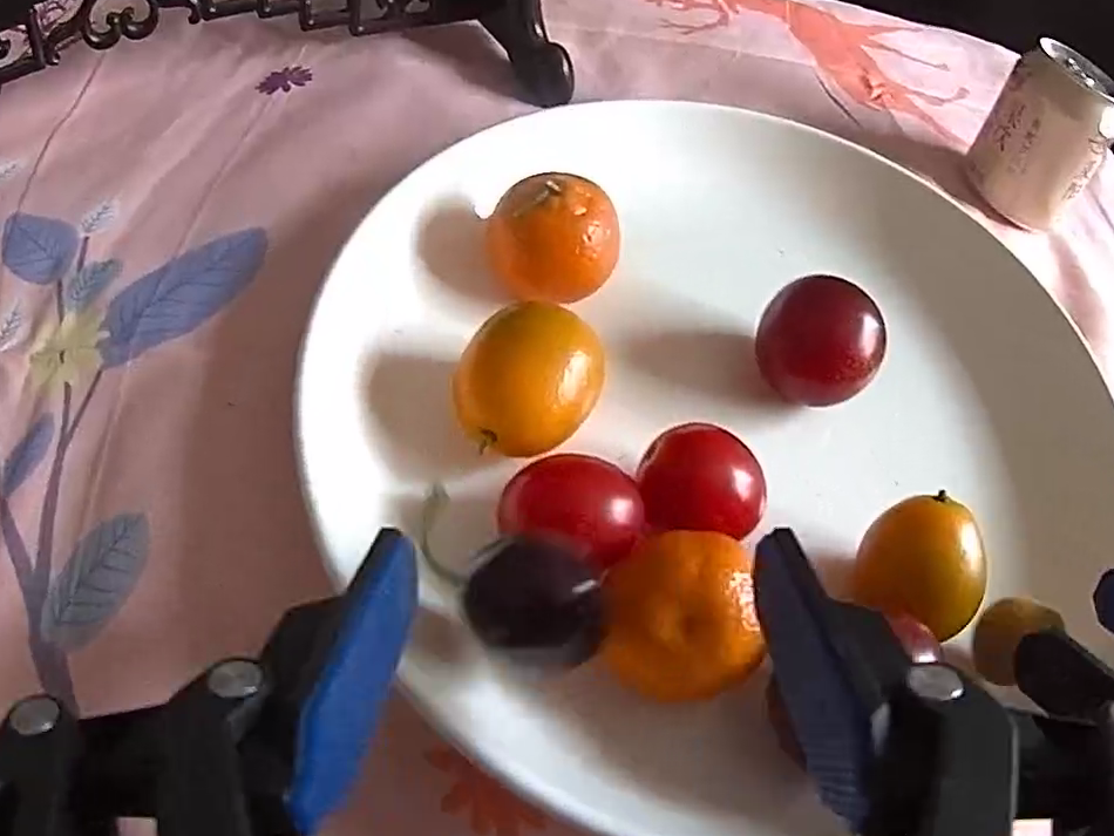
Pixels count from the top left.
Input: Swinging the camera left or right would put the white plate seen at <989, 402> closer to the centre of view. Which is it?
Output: Right
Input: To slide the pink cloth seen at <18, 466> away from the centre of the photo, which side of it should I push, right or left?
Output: Right
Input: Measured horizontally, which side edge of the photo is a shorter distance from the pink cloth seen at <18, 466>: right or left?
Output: Left
